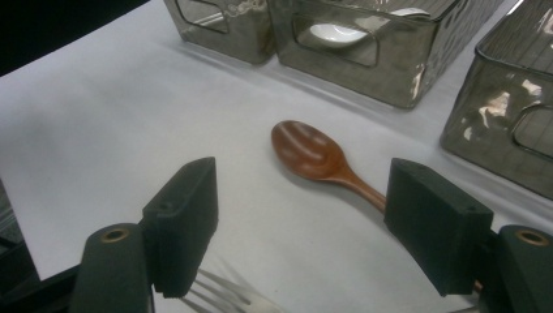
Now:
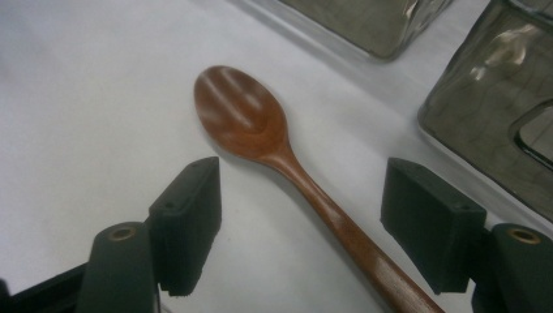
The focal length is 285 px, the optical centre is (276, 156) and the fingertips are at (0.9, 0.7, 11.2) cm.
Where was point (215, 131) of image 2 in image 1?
[293, 164]
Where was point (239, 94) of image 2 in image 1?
[309, 137]
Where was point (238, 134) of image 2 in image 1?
[310, 165]
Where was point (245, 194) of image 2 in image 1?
[319, 210]
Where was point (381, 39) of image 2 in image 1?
[401, 96]
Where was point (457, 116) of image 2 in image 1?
[469, 139]
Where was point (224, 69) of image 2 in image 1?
[293, 122]
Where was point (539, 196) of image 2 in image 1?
[549, 185]
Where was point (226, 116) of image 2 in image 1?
[300, 154]
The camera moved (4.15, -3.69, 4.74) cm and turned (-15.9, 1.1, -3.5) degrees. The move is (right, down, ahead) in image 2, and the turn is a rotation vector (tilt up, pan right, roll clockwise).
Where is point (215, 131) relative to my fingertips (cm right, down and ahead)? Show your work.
Same point in image 1: (293, 164)
Lens distortion: small
Without the rotation = (293, 164) rotated by (15.9, -1.1, 3.5) degrees = (290, 84)
Disparity in x = 290 - 215 = 75 px
Pixels from centre = 290 - 276 = 14 px
Depth = (focal length * move right - pixels from centre * move ahead) / disparity = (285 * 4.15 - 14 * 4.74) / 75 = (1182.75 - 66.36) / 75 = 1116.39 / 75 = 14.9 cm
Right of the camera = (x - centre x) * depth / focal length = (215 - 276) * 14.9 / 285 = -3.2 cm
Down from the camera = (y - centre y) * depth / focal length = (131 - 156) * 14.9 / 285 = -1.3 cm
Offset = (right, down, depth) - fingertips = (-3.2, -1.3, 14.9) - (0.9, 0.7, 11.2) = (-4.1, -2.0, 3.7) cm
Would closing now pinch that exact spot? no
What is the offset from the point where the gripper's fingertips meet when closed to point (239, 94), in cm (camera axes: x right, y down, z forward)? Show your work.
Same point in image 1: (309, 137)
Lens distortion: small
Without the rotation = (309, 137) rotated by (15.9, -1.1, 3.5) degrees = (309, 56)
Disparity in x = 309 - 239 = 70 px
Pixels from centre = 309 - 276 = 33 px
Depth = (focal length * move right - pixels from centre * move ahead) / disparity = (285 * 4.15 - 33 * 4.74) / 70 = (1182.75 - 156.42) / 70 = 1026.33 / 70 = 14.7 cm
Right of the camera = (x - centre x) * depth / focal length = (239 - 276) * 14.7 / 285 = -1.9 cm
Down from the camera = (y - centre y) * depth / focal length = (94 - 156) * 14.7 / 285 = -3.2 cm
Offset = (right, down, depth) - fingertips = (-1.9, -3.2, 14.7) - (0.9, 0.7, 11.2) = (-2.8, -3.9, 3.5) cm
Would closing now pinch that exact spot? no
